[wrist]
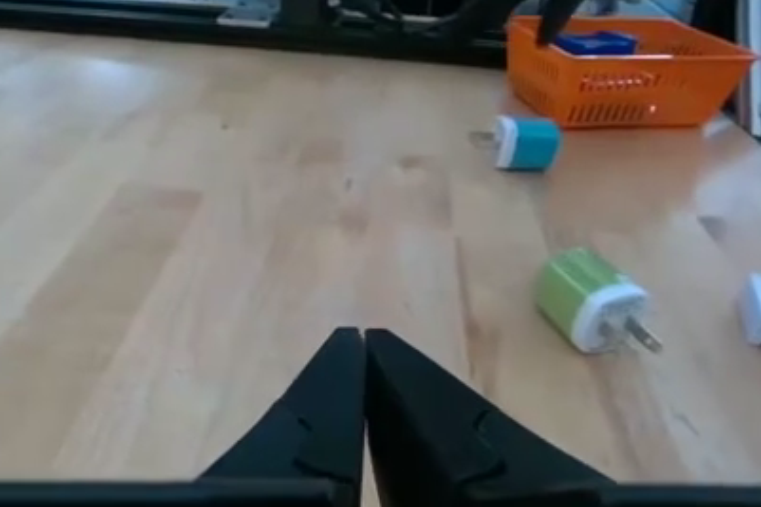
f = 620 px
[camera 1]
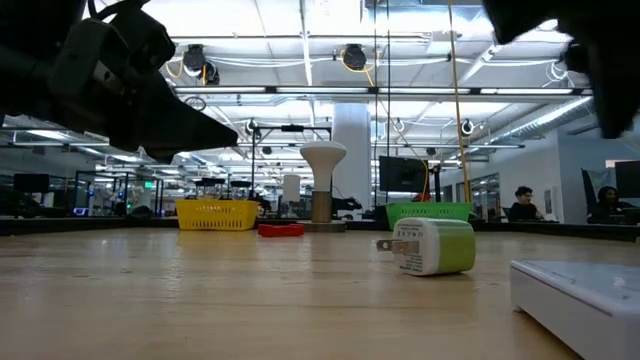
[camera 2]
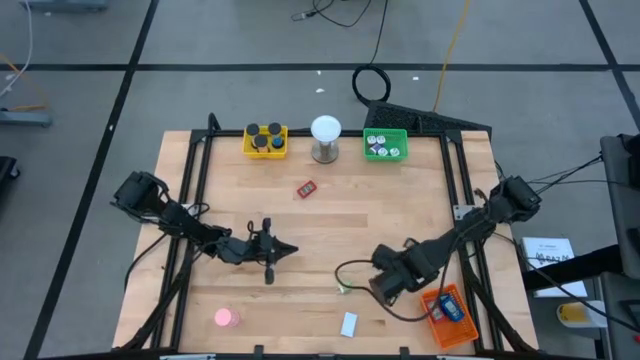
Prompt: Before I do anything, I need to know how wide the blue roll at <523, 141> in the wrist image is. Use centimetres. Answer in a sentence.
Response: To grasp the blue roll at <523, 141> in the wrist image, the gripper must open about 3.8 cm.

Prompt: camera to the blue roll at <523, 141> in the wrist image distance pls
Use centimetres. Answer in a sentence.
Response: As far as I can tell, the blue roll at <523, 141> in the wrist image is 37.0 cm from the camera.

